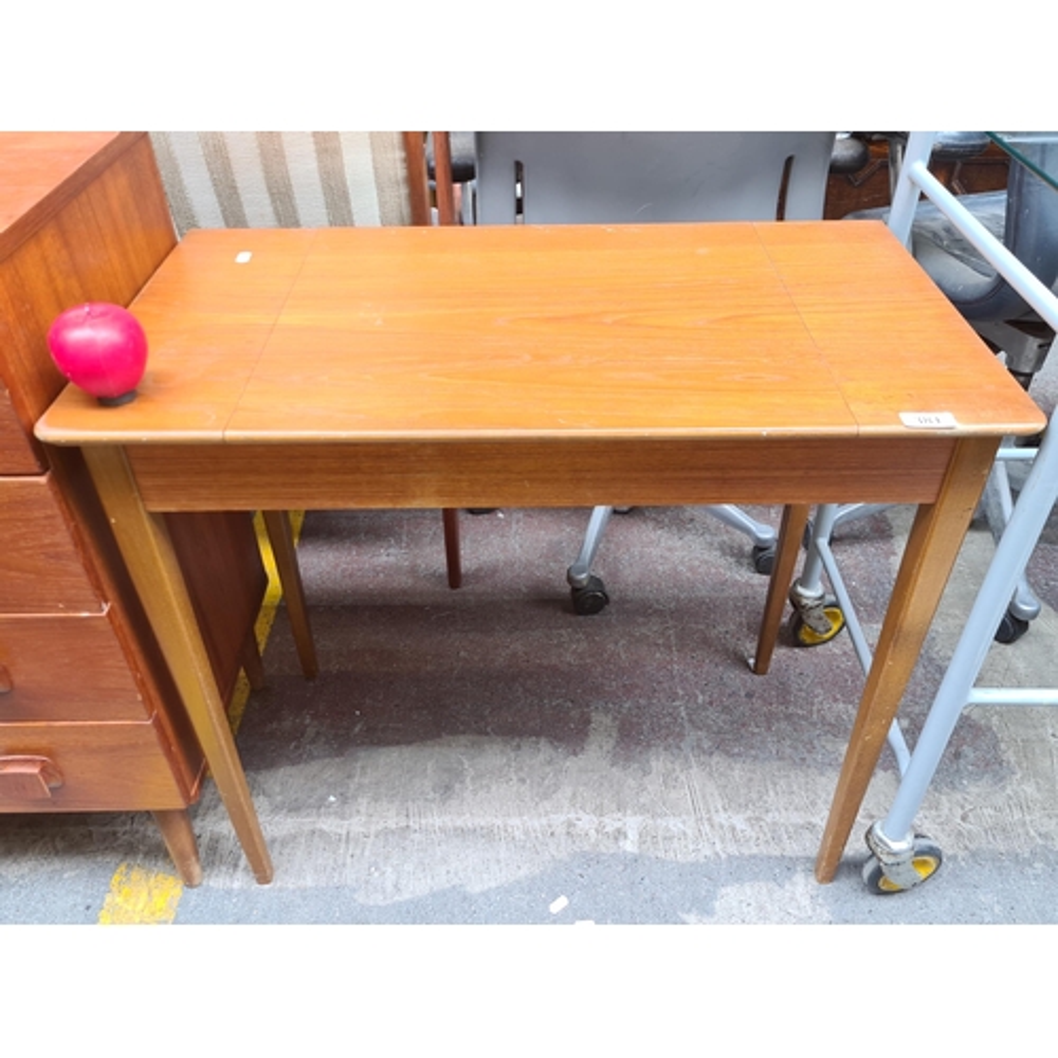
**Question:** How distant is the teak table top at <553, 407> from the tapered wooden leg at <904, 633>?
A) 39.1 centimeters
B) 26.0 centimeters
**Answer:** A

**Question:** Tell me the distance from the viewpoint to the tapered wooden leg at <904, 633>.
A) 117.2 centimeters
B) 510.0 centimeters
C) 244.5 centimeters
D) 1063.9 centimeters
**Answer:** A

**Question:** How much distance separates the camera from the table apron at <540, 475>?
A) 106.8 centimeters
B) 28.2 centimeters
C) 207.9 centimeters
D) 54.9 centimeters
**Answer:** A

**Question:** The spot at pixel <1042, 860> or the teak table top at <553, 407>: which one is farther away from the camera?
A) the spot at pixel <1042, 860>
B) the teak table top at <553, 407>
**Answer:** A

